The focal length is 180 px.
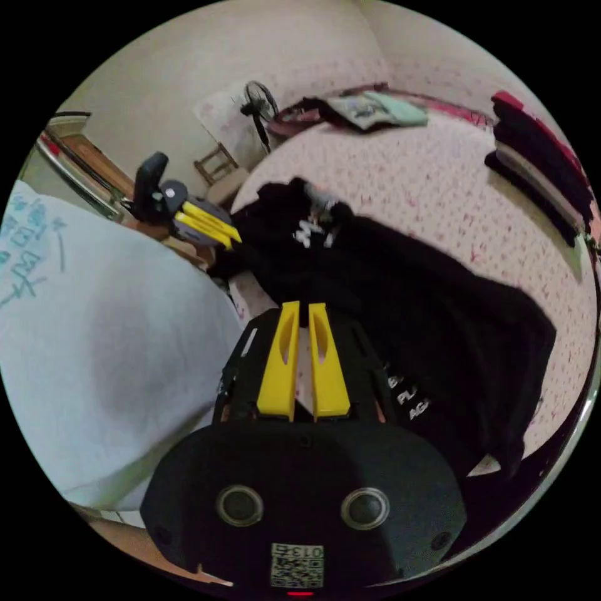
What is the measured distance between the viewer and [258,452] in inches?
1.61

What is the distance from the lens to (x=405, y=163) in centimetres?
25.6

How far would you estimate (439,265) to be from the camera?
0.165 m

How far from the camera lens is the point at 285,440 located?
0.044 metres

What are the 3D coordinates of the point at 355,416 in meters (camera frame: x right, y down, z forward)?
(0.021, 0.042, 0.056)

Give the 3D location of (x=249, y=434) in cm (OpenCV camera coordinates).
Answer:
(-1.6, 4.1, 4.6)

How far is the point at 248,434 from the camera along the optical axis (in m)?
0.046

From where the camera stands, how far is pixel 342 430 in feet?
0.152

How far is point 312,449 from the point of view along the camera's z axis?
0.042 meters

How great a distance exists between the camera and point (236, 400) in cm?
6.1

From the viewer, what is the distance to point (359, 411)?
0.057 metres
